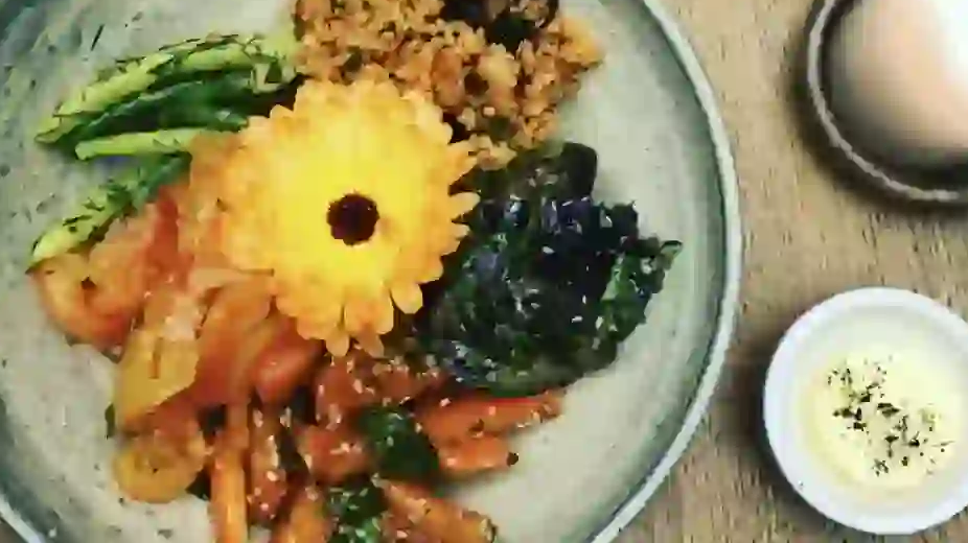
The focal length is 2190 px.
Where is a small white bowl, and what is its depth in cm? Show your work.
Position in the image: (878, 332)
Endpoints: (825, 301), (947, 518)
Apparent size = √((947 − 825)² + (518 − 301)²) = 249 px
Physical size ≈ 7.7 cm
Depth = focal length × physical size / apparent size = 2190 × 7.7 / 249 = 67.7 cm
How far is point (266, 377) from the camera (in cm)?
64.9
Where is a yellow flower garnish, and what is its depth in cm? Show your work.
Position in the image: (347, 206)
Endpoints: (308, 335), (379, 84)
Apparent size = √((379 − 308)² + (335 − 84)²) = 261 px
Physical size ≈ 7.7 cm
Depth = focal length × physical size / apparent size = 2190 × 7.7 / 261 = 64.6 cm
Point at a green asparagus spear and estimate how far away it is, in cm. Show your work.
Position in the image: (169, 75)
Endpoints: (42, 124), (286, 45)
Apparent size = √((286 − 42)² + (124 − 45)²) = 256 px
Physical size ≈ 7.8 cm
Depth = focal length × physical size / apparent size = 2190 × 7.8 / 256 = 66.7 cm
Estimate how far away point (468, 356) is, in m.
0.64
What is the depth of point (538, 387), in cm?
65.4
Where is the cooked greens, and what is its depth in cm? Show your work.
Position in the image: (158, 121)
Endpoints: (30, 257), (280, 40)
Apparent size = √((280 − 30)² + (257 − 40)²) = 331 px
Physical size ≈ 10.0 cm
Depth = focal length × physical size / apparent size = 2190 × 10.0 / 331 = 66.2 cm
